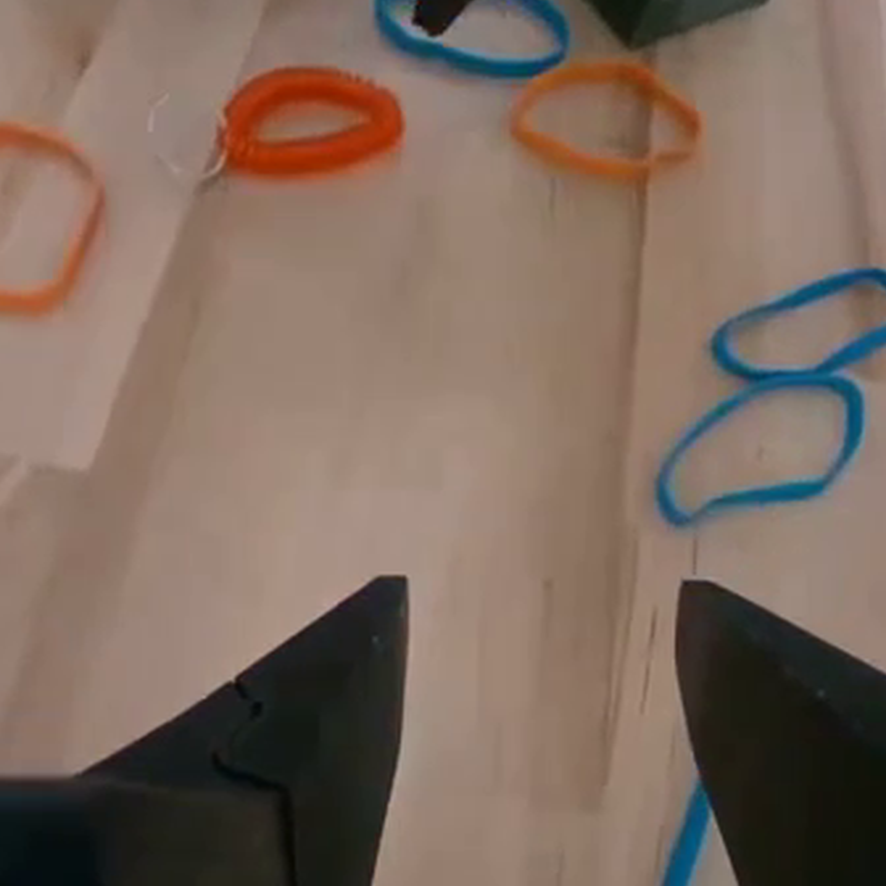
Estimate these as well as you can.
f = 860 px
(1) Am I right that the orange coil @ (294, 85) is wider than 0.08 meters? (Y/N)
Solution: N
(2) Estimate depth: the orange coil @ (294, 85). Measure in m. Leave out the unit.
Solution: 0.275
